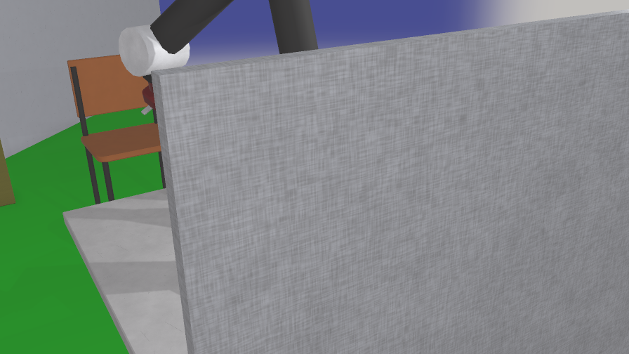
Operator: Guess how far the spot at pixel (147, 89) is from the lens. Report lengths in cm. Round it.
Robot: 117 centimeters
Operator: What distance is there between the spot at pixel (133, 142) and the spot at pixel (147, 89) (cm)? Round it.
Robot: 175 centimeters
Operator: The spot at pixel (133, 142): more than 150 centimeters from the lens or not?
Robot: yes
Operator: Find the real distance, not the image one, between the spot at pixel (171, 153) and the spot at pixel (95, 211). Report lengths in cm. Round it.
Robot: 100 centimeters
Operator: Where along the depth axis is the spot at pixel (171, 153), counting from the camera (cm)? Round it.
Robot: 42 centimeters
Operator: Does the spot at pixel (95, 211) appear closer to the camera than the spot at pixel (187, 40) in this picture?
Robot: no
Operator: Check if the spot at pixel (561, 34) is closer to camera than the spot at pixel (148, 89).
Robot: yes
